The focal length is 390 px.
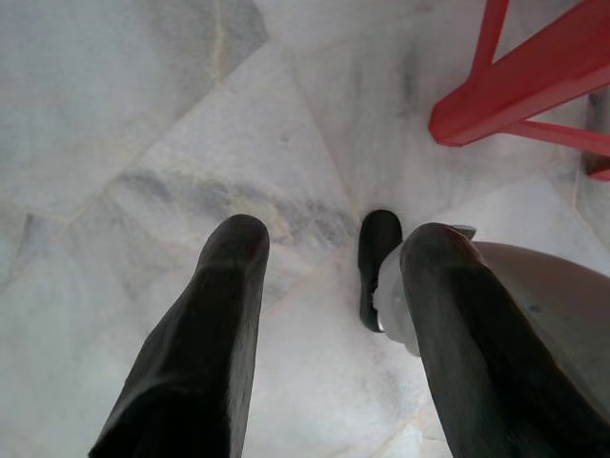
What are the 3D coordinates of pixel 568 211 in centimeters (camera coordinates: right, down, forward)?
(45.2, -3.1, 66.8)

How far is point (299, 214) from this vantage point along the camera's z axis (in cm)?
64.5

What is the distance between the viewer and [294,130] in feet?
2.09

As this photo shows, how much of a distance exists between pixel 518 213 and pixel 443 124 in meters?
0.21

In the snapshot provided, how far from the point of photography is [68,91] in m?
0.62

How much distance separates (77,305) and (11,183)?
0.23 m

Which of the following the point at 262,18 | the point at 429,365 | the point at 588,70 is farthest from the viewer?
the point at 262,18

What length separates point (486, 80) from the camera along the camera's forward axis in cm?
49.9

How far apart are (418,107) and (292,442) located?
0.61m

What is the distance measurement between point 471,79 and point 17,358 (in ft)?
2.74

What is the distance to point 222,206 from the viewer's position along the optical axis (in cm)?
64.1

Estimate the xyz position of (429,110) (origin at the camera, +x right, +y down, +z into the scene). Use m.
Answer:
(0.202, -0.197, 0.643)

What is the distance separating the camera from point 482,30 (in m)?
0.53

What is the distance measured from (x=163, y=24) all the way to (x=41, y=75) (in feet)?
0.70

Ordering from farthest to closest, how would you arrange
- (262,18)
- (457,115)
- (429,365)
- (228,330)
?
1. (262,18)
2. (457,115)
3. (429,365)
4. (228,330)

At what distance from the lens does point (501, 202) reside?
2.162 feet

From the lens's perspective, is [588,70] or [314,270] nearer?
[588,70]

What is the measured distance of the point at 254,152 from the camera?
0.64 meters

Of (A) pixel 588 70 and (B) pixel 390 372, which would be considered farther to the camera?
(B) pixel 390 372

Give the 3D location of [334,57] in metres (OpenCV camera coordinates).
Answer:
(0.042, -0.280, 0.631)

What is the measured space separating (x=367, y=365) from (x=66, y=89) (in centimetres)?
67.5

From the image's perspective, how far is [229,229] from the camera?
0.10 m
